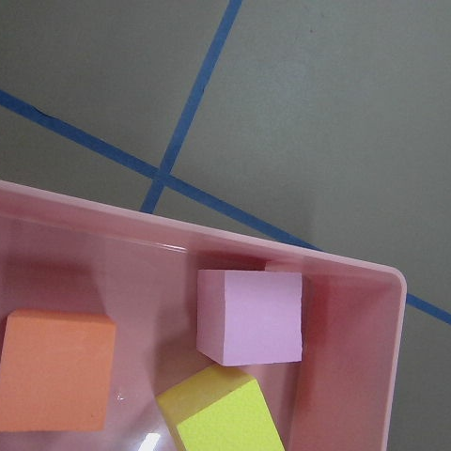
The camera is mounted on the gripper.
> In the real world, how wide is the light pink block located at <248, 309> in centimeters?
8.0 cm
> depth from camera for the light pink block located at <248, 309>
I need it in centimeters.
Roughly 29.7 cm.
